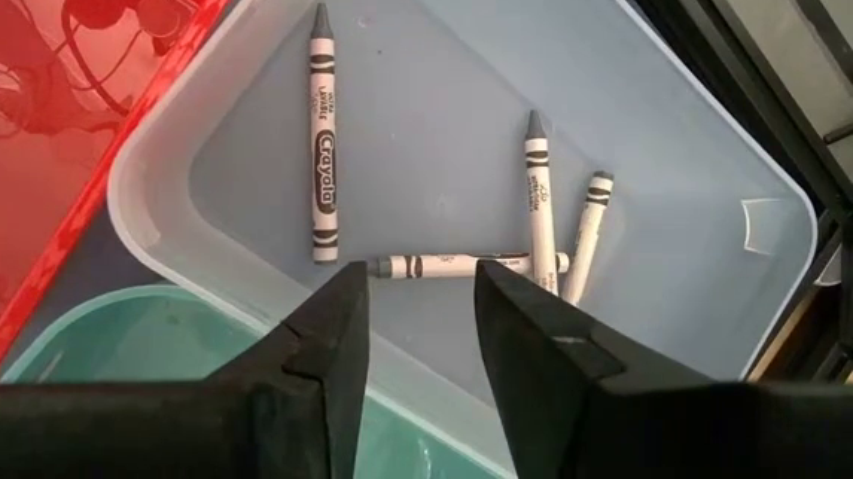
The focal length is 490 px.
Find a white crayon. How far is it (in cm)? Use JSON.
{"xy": [322, 34], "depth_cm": 16.4}
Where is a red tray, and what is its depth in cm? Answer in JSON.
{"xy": [54, 30], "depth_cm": 14.7}
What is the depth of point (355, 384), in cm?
8.2
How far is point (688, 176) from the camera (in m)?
0.17
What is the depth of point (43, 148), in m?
0.15
